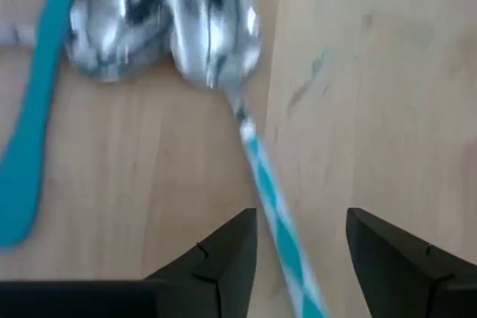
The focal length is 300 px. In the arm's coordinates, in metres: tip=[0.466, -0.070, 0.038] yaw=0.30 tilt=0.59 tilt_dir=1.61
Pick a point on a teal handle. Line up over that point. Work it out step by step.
Teal handle: at (6, 207)
Spot straight below the gripper: (284, 221)
Error right in the picture ≈ -0.113 m
Error up in the picture ≈ 0.005 m
Picture right, in the arm's axes = (cos(yaw), sin(yaw)) = (cos(0.30), sin(0.30)) = (0.955, 0.296)
Picture up, in the arm's axes = (-sin(yaw), cos(yaw)) = (-0.296, 0.955)
Move = error right × picture right + error up × picture up = -0.113 × (0.955, 0.296) + 0.005 × (-0.296, 0.955) = (-0.109, -0.029) m
Target = tip + move = (0.466, -0.070) + (-0.109, -0.029) = (0.357, -0.099) m
Distance to move = √((-0.109)² + (-0.029)²) = 0.113 m
Lined up to begin with (within 0.02 m)? 0.113 ≥ 0.02, so no
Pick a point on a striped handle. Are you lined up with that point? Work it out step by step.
Striped handle: at (306, 299)
Spot straight below the gripper: (284, 221)
Error right in the picture ≈ 0.011 m
Error up in the picture ≈ -0.034 m
Picture right, in the arm's axes = (cos(yaw), sin(yaw)) = (cos(0.30), sin(0.30)) = (0.955, 0.296)
Picture up, in the arm's axes = (-sin(yaw), cos(yaw)) = (-0.296, 0.955)
Move = error right × picture right + error up × picture up = 0.011 × (0.955, 0.296) + (-0.034) × (-0.296, 0.955) = (0.021, -0.029) m
Target = tip + move = (0.466, -0.070) + (0.021, -0.029) = (0.487, -0.099) m
Distance to move = √(0.021² + (-0.029)²) = 0.036 m
Lined up (within 0.02 m)? 0.036 ≥ 0.02, so no
